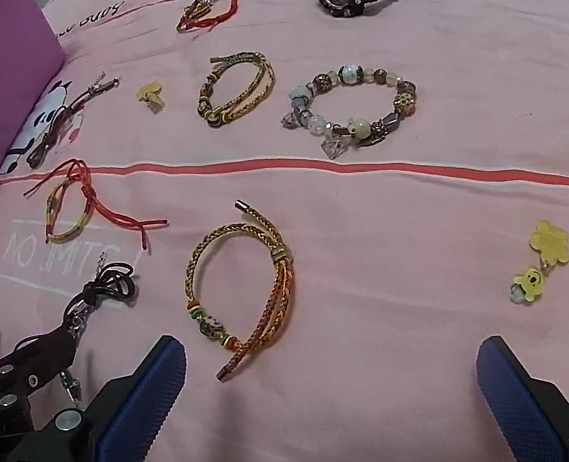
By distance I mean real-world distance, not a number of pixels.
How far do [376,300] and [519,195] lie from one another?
8.0 centimetres

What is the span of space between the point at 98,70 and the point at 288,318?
0.317 metres

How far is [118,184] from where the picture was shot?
0.222m

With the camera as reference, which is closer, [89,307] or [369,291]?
[369,291]

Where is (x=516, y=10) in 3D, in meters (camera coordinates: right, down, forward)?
(0.174, -0.178, 0.218)

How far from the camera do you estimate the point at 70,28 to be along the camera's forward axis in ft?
1.421

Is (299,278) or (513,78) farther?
(513,78)

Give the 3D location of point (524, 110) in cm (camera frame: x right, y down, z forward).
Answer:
(12.7, -6.7, 16.7)

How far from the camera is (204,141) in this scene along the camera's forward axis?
217 millimetres

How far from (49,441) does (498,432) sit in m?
0.138

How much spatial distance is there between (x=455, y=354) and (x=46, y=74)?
0.468 metres

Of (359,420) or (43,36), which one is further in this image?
(43,36)

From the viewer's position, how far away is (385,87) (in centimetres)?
19.9

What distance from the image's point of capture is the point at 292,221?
6.69 inches

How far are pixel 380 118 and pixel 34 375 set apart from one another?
8.03 inches

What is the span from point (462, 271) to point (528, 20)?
22.2 centimetres

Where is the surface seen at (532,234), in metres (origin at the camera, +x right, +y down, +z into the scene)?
(0.103, 0.001, 0.135)

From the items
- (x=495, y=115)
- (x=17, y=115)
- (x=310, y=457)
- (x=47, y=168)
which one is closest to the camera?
(x=310, y=457)

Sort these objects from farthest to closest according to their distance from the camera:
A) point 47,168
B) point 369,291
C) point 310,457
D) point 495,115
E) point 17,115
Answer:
point 17,115
point 47,168
point 495,115
point 369,291
point 310,457

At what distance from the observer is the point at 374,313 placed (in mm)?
140

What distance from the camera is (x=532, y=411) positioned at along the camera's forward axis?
0.226 ft

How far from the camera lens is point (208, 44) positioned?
0.906ft

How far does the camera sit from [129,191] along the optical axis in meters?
0.215
